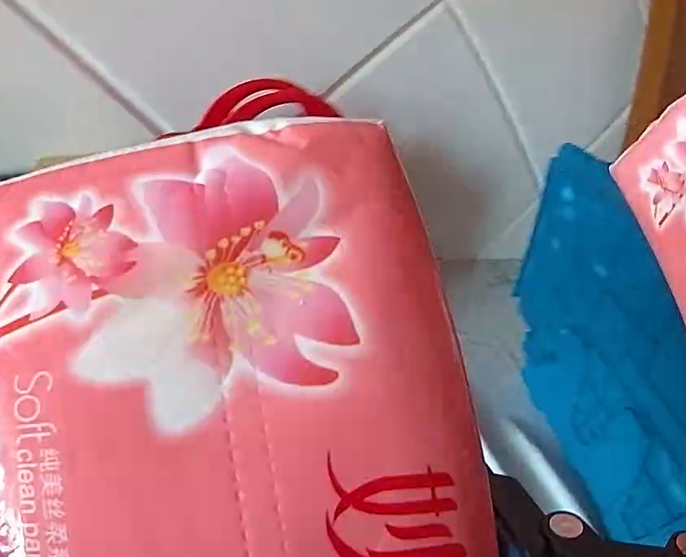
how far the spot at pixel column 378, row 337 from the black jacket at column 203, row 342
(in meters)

not in frame

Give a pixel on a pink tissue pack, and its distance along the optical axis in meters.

column 226, row 433, 0.07 meters

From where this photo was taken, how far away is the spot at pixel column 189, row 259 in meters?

0.08

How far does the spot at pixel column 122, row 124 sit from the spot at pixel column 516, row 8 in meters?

0.60

